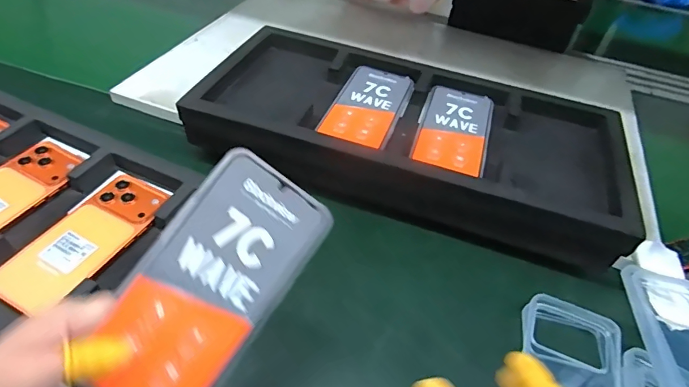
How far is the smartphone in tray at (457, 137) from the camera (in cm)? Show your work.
Endpoints: (463, 91), (444, 169)
Actual size ≈ 9.2 cm
Apparent size = √((463 - 444)² + (169 - 91)²) = 80 px
Focal length ≈ 440 px
Depth = focal length × actual size / apparent size = 440 × 9.2 / 80 = 50.6 cm
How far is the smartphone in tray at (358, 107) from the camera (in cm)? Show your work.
Endpoints: (387, 72), (347, 141)
Actual size ≈ 9.5 cm
Apparent size = √((387 - 347)² + (141 - 72)²) = 80 px
Depth = focal length × actual size / apparent size = 440 × 9.5 / 80 = 52.2 cm
